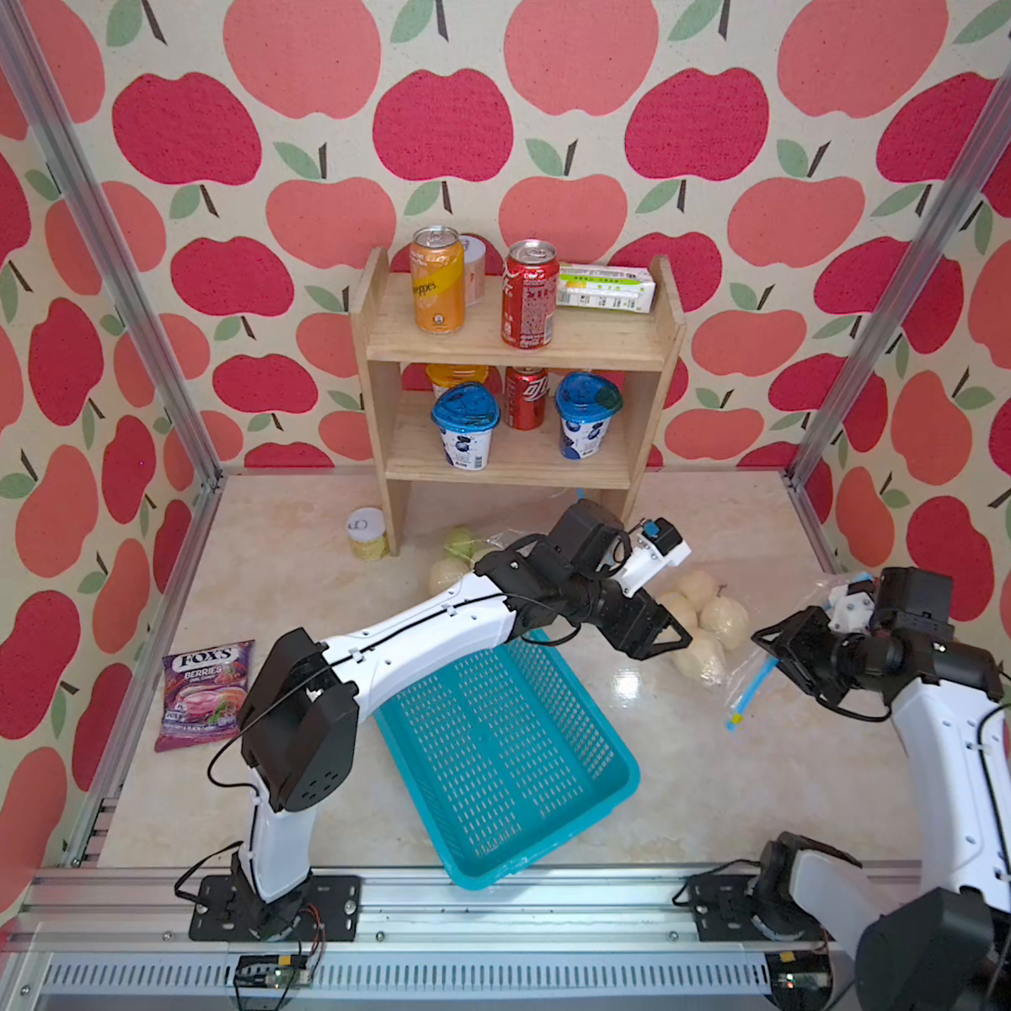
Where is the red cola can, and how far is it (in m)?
(529, 299), 0.709 m
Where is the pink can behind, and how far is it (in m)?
(473, 296), 0.829 m
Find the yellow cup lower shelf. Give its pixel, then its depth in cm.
(442, 377), 92.5 cm
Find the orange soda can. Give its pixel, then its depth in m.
(437, 306), 0.757 m
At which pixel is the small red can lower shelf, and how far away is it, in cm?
(526, 389), 92.3 cm
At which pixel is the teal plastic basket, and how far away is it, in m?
(508, 760), 0.879 m
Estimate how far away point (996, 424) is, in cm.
79.6
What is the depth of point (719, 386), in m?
1.127
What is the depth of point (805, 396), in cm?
114.0
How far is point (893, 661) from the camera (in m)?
0.549
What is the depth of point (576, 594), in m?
0.668
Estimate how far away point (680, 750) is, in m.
0.897
